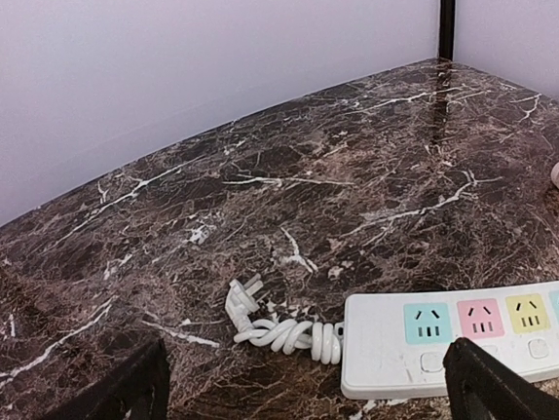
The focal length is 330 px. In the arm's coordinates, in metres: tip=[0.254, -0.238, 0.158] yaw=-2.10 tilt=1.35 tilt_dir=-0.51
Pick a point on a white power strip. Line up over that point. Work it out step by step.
White power strip: pixel (550, 329)
Where the gripper would land: below the image
Gap right in the image ≈ 0.173 m
Gap up in the image ≈ 0.045 m
Image right, in the arm's axes = (cos(yaw), sin(yaw)) = (cos(-2.10), sin(-2.10)) = (-0.505, -0.863)
Image up, in the arm's axes = (-sin(yaw), cos(yaw)) = (0.863, -0.505)
Move = gap right × image right + gap up × image up = 0.173 × (-0.505, -0.863) + 0.045 × (0.863, -0.505) = (-0.049, -0.172) m
Target = tip + move = (0.254, -0.238) + (-0.049, -0.172) = (0.205, -0.410) m
Length of the move = √((-0.049)² + (-0.172)²) = 0.179 m
Lined up before the move (within 0.02 m)? 0.179 ≥ 0.02, so no
